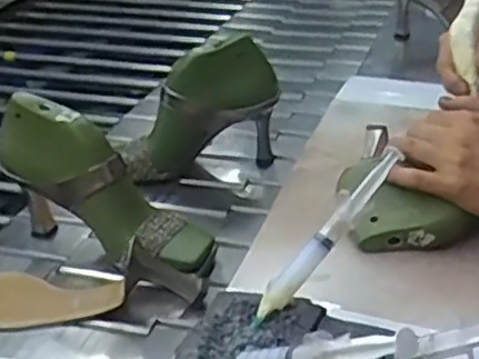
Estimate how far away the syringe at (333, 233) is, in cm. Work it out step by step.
Edges: (401, 153), (253, 322)
Physical size ≈ 16.3 cm
Size in the image = √((401 - 253)² + (322 - 153)²) = 225 px
Focal length ≈ 750 px
Distance from the camera = focal length · physical size / size in the image = 750 · 16.3 / 225 = 54.3 cm
